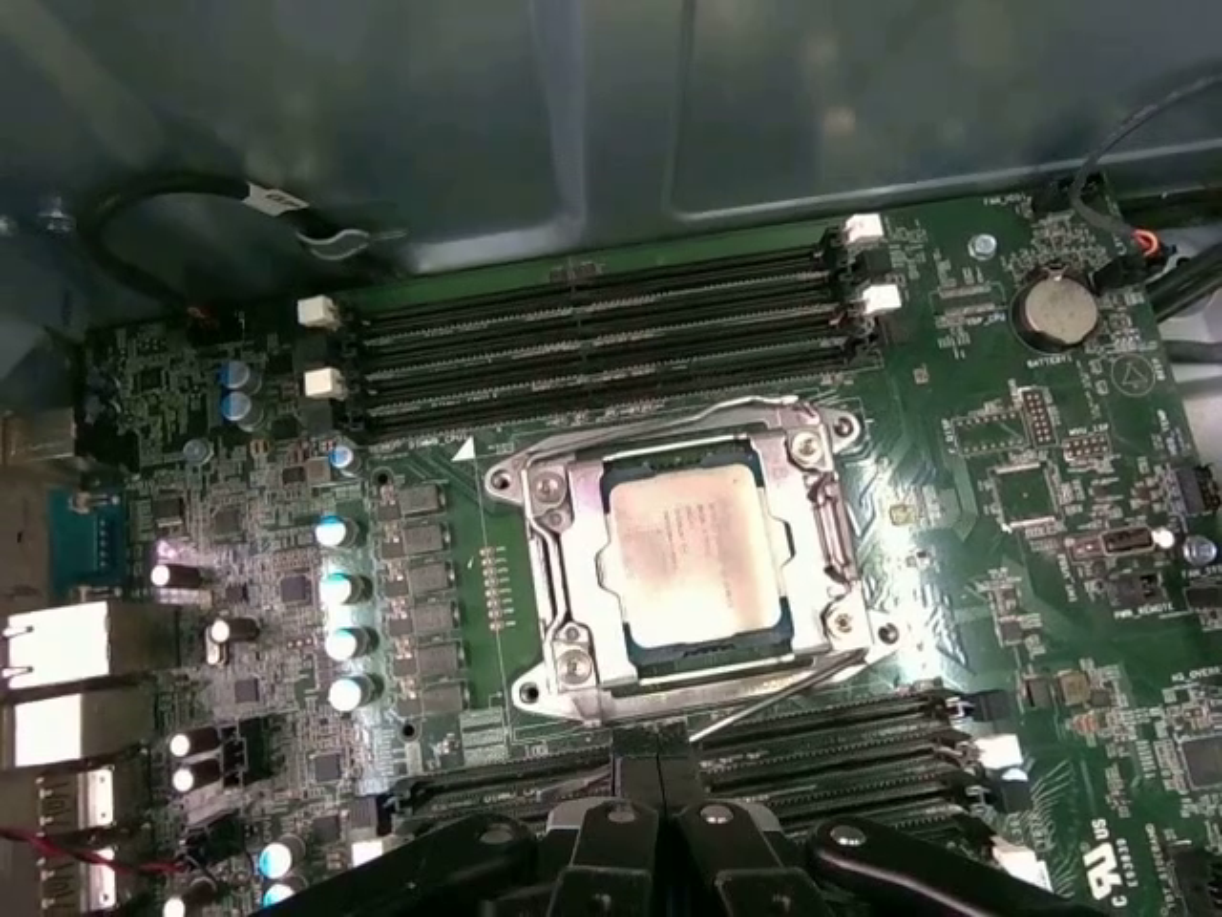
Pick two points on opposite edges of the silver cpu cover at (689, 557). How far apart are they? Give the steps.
Real size ~ 8.2 cm
Endpoints: (536, 579), (850, 536)
Size in the image = sqrt((850 - 536)**2 + (579 - 536)**2) = 317 px
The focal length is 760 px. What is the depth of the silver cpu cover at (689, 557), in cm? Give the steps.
Depth = focal length * real size / size in the image = 760 * 8.2 / 317 = 19.7 cm
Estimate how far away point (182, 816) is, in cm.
18.8
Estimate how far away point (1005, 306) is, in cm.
21.5
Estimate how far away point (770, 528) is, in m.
0.197
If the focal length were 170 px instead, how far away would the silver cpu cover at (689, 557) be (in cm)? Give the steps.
Depth = focal length * real size / size in the image = 170 * 8.2 / 317 = 4.4 cm
